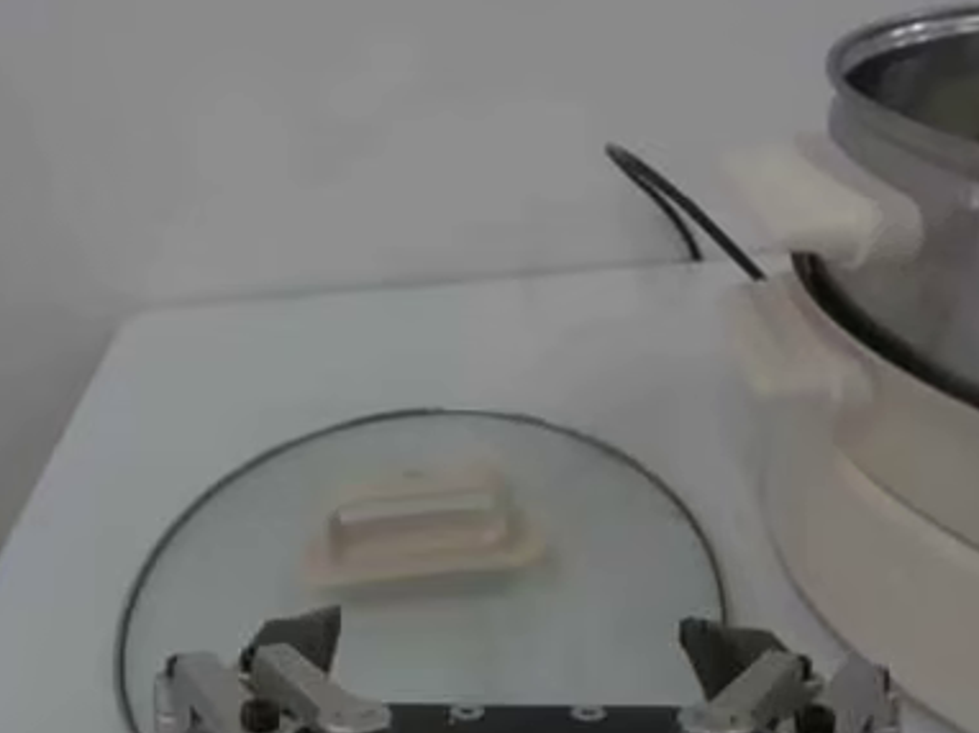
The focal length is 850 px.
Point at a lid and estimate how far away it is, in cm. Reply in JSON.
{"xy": [506, 554], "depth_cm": 36.5}
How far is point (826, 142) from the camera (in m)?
0.305
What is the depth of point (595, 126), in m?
0.585
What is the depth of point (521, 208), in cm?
61.4
